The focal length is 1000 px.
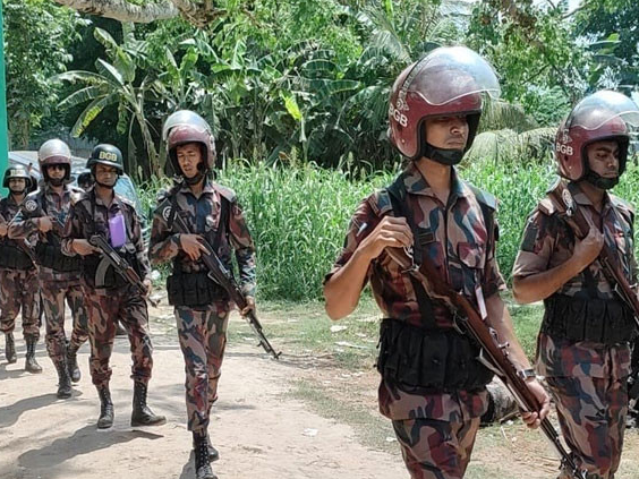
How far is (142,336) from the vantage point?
669cm

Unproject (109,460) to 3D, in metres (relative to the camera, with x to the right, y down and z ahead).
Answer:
(-1.30, 1.37, 6.14)

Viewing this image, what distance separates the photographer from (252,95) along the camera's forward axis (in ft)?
82.3

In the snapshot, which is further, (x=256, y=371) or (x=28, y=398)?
(x=256, y=371)

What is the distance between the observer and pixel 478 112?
10.9 ft

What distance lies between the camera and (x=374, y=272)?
3.32m

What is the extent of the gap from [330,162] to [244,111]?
2.88 meters

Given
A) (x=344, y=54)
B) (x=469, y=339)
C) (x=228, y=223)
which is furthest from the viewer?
(x=344, y=54)

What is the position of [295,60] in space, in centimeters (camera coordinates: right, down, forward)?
(-63, -458, 2578)

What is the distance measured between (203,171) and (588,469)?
2.74 meters

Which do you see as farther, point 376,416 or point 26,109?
point 26,109

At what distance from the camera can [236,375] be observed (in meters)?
9.45

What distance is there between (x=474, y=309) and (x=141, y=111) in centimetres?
2169

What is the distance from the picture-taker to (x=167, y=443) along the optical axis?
21.2 feet

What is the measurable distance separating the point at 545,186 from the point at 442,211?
1242 cm

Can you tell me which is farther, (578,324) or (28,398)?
(28,398)

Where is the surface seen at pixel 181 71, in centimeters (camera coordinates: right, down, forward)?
(-293, -357, 2135)

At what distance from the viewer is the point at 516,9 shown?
1228cm

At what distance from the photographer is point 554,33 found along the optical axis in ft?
41.7

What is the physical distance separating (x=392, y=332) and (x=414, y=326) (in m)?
0.09

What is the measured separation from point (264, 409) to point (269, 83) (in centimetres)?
1712

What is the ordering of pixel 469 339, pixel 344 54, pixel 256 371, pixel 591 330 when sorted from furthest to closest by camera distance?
1. pixel 344 54
2. pixel 256 371
3. pixel 591 330
4. pixel 469 339

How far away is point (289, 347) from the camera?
1116 centimetres
